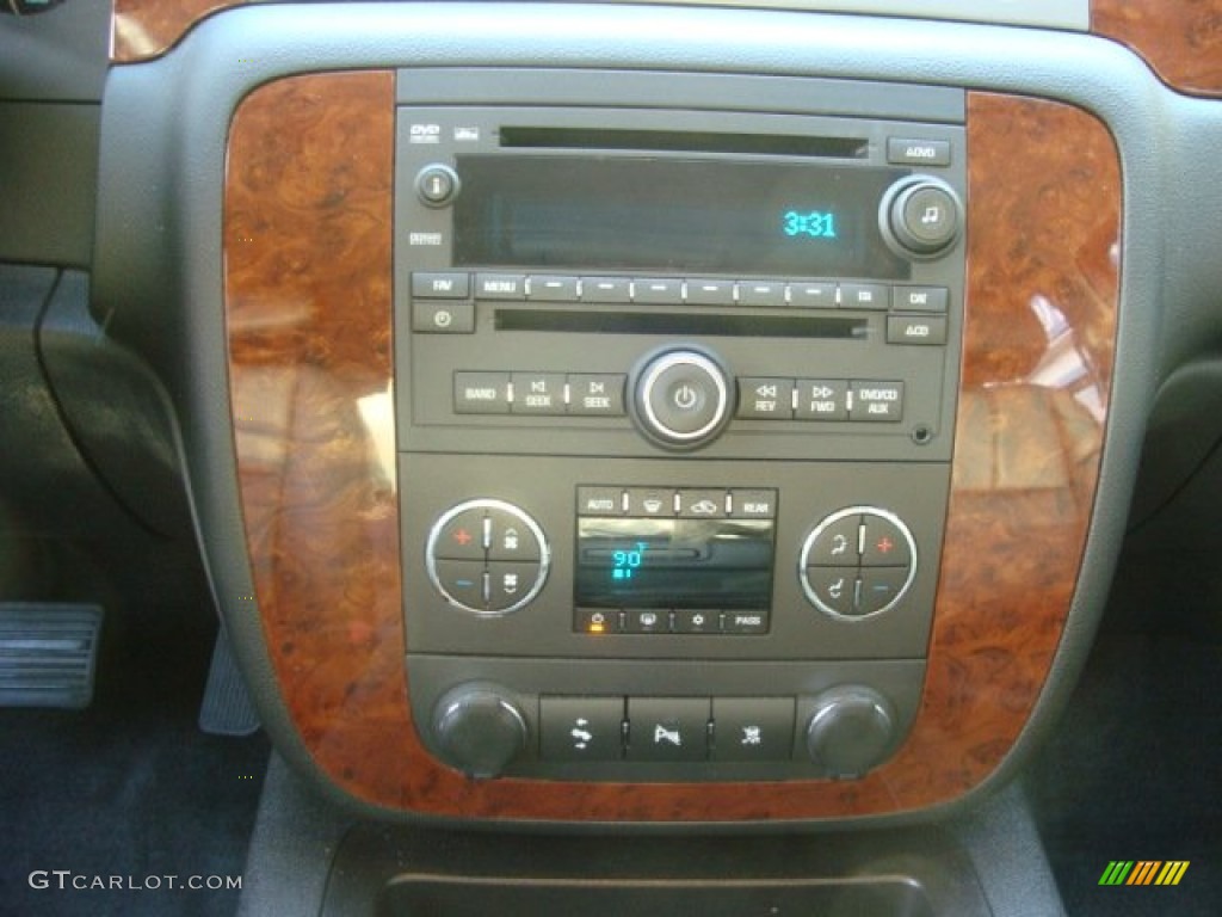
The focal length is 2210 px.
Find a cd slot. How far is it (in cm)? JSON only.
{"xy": [679, 322], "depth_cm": 75.0}
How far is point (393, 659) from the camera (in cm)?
79.0
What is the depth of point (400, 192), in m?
0.745
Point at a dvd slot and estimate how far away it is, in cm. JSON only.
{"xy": [683, 142], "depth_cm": 75.2}
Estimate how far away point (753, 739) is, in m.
0.796
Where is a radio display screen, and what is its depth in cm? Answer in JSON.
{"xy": [673, 217], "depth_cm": 75.0}
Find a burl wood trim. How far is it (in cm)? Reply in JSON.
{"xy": [353, 488], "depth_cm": 76.7}
